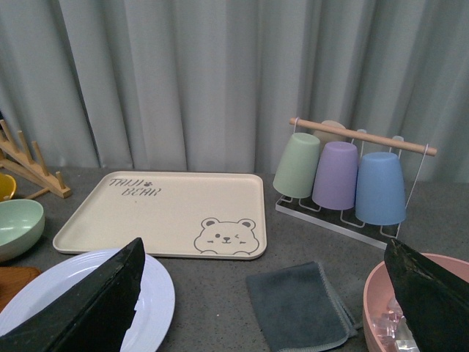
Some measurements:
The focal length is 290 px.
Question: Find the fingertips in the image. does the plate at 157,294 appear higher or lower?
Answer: Lower

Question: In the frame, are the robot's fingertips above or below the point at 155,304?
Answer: Above

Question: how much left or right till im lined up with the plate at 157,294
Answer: Left by 113 mm

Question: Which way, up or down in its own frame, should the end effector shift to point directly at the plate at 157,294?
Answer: Down

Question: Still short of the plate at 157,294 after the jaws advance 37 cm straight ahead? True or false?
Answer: False

